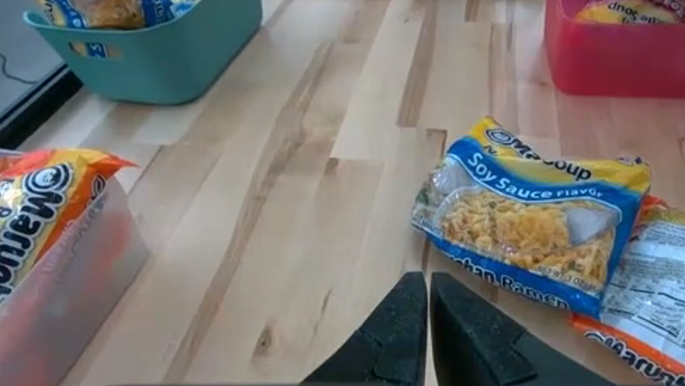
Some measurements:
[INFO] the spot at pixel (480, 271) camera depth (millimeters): 251
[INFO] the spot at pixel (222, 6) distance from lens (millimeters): 428
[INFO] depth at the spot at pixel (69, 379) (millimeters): 258
